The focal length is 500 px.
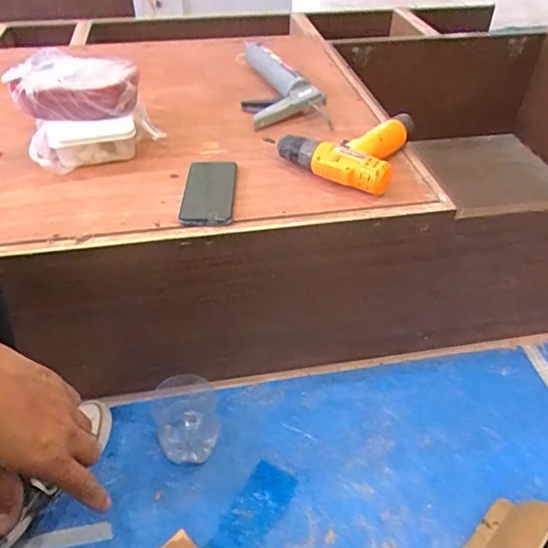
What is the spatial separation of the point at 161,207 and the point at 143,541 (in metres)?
0.473

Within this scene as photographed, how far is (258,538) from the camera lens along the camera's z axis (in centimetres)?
70.7

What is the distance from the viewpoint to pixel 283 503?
748mm

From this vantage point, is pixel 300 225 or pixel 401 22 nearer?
pixel 300 225

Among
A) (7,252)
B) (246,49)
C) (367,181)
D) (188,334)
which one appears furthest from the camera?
(246,49)

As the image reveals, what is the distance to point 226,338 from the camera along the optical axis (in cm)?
82.0

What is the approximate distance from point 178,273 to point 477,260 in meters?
0.472

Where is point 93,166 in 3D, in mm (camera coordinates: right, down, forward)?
(-283, -168, 784)

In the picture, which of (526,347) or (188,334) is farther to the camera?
(526,347)

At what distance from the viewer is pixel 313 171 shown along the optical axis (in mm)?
757

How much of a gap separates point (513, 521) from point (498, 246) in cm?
39.2

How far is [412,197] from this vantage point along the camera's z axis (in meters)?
0.710

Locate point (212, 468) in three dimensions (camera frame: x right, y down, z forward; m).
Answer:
(-0.097, 0.307, 0.790)

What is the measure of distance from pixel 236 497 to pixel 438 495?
303 millimetres

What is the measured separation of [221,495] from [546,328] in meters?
0.664

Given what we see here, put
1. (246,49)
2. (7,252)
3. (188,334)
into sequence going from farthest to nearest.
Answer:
(246,49), (188,334), (7,252)

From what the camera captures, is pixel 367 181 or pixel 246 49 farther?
pixel 246 49

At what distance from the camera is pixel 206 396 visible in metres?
0.859

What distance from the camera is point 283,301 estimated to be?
0.805 meters

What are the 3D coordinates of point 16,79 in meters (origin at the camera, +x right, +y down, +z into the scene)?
(-0.391, -0.296, 0.761)

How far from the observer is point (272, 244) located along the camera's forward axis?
0.717 m

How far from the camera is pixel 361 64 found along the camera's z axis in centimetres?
138.8

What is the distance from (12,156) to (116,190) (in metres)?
0.198
